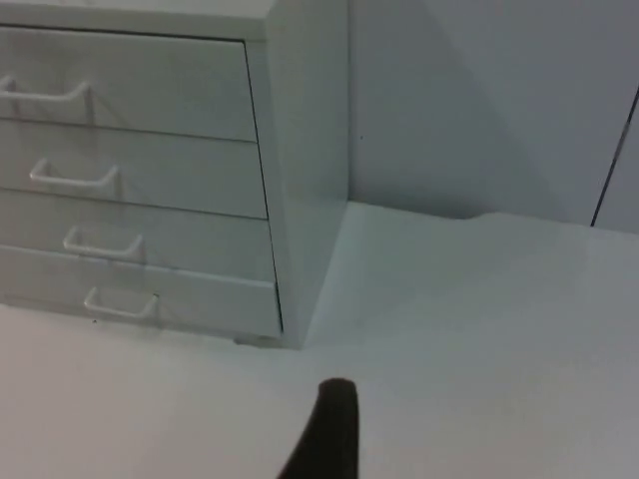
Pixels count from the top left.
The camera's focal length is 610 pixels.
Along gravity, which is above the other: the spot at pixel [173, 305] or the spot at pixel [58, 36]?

spot at pixel [58, 36]

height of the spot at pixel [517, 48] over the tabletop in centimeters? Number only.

21.5

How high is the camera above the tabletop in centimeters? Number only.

49.9

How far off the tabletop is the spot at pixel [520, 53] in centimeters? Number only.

21.0

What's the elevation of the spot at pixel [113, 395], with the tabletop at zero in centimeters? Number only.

0.0

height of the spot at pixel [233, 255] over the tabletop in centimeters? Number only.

12.6

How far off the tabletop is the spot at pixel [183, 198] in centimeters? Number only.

18.7

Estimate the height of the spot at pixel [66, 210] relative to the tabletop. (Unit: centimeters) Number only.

15.7

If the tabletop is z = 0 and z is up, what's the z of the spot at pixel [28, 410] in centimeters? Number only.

0.0

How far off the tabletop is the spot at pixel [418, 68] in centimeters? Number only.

18.7

